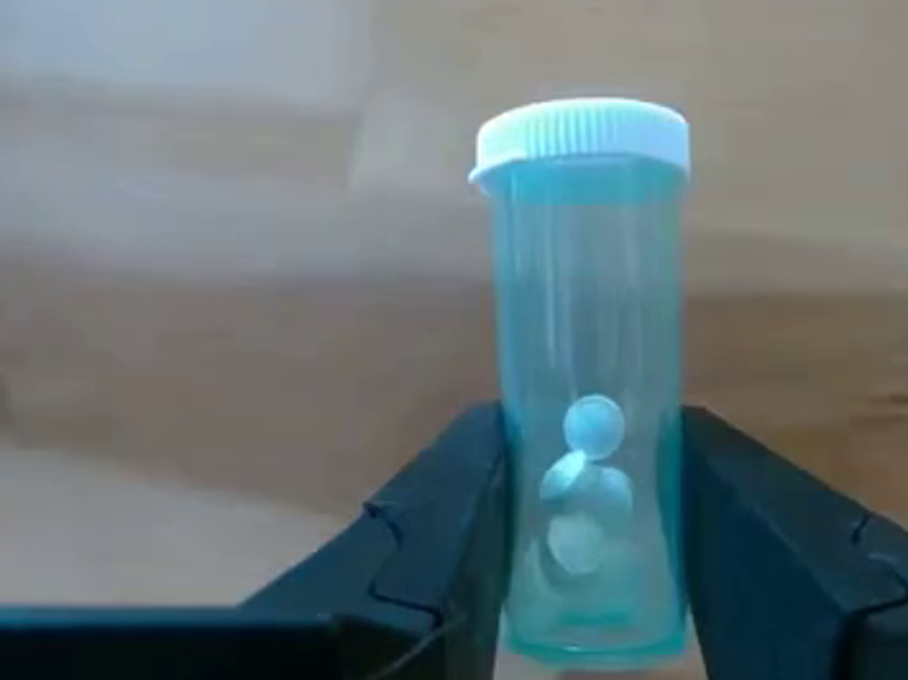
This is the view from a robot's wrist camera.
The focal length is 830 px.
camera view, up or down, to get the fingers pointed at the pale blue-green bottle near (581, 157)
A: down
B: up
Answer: B
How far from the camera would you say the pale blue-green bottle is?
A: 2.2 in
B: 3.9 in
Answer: B
